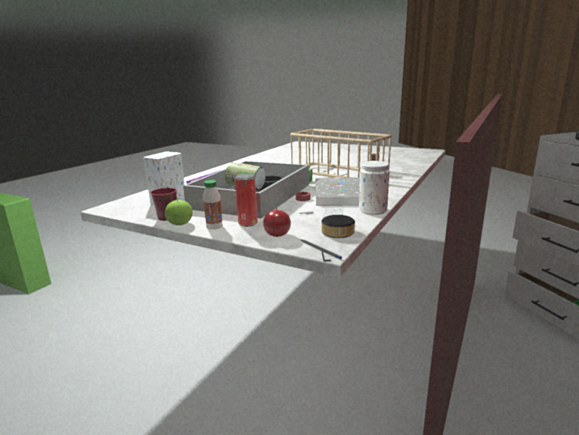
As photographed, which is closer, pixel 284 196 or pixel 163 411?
pixel 284 196

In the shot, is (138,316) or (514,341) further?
(138,316)

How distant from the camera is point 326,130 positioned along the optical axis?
1680 millimetres

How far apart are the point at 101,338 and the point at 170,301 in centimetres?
37.7

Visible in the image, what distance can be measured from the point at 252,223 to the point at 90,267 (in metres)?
1.851

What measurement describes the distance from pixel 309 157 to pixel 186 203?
2.144 ft

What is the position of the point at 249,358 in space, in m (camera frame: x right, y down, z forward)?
(-0.166, 0.581, 1.652)

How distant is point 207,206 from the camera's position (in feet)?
3.410

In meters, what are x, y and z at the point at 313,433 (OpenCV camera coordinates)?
(0.079, 0.701, 1.298)

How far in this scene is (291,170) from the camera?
57.38 inches

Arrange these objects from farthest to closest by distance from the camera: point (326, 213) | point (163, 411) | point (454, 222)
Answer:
point (163, 411) > point (326, 213) > point (454, 222)

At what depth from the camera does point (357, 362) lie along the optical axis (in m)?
1.614

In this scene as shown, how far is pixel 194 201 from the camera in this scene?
1205 millimetres

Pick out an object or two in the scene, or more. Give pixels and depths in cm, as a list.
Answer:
- can (338, 226): 96.7 cm
- jar (374, 188): 110.1 cm
- pencil (322, 249): 90.7 cm

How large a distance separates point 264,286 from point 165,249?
0.886 metres

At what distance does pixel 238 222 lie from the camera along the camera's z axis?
3.536 ft

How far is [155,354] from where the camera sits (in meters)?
1.689

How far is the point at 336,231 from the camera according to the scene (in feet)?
3.184
